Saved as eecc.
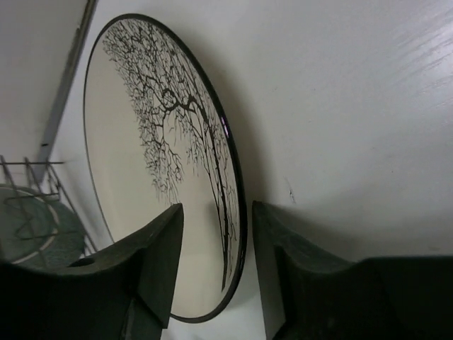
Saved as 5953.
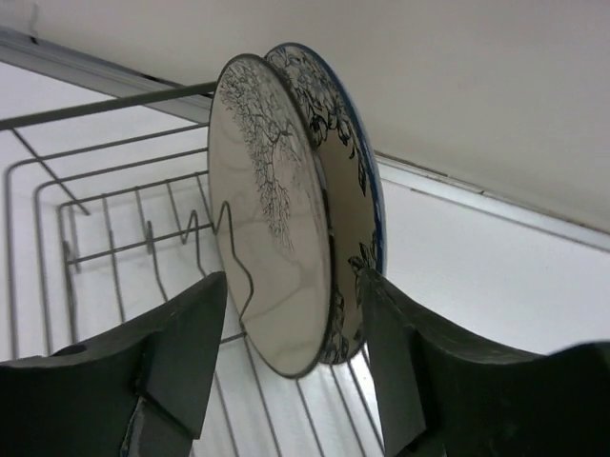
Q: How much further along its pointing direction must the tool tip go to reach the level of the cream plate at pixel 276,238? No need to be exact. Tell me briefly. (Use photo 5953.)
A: 0.08 m in the pointing direction.
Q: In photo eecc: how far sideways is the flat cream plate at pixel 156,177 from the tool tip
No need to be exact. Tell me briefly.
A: I'd say 0.05 m left.
